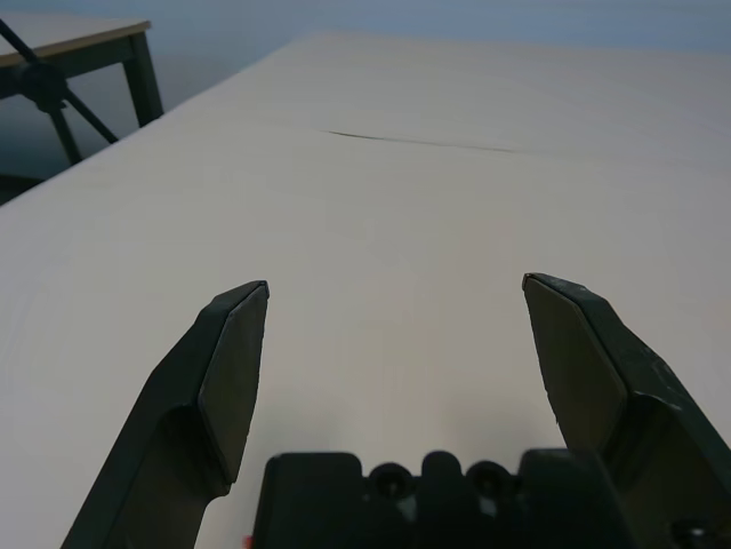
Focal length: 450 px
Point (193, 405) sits 76mm from the camera.
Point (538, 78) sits 627mm from the camera.
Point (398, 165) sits 378mm from the camera.
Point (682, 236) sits 295mm from the camera.
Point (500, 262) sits 265mm from the camera.
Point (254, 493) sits 149mm from the camera.
